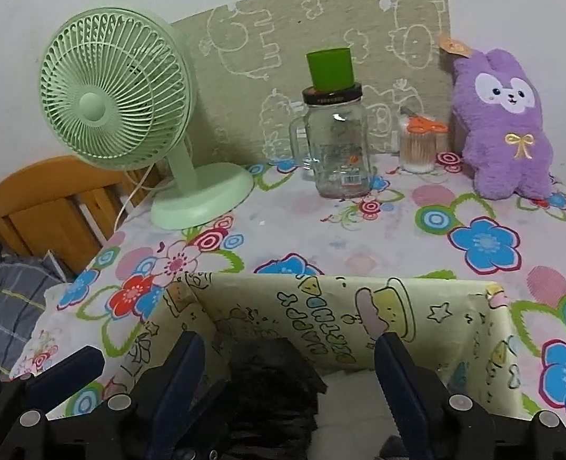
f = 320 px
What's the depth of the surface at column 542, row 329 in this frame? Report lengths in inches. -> approx. 7.8 inches
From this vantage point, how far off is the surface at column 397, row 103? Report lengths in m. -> approx. 0.457 meters
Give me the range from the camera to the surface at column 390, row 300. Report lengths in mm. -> approx. 161 millimeters
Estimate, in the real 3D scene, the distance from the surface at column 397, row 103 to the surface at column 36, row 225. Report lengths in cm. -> approx. 100.1 centimeters
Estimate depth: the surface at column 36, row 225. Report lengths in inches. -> approx. 30.9 inches
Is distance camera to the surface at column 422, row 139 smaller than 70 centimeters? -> yep
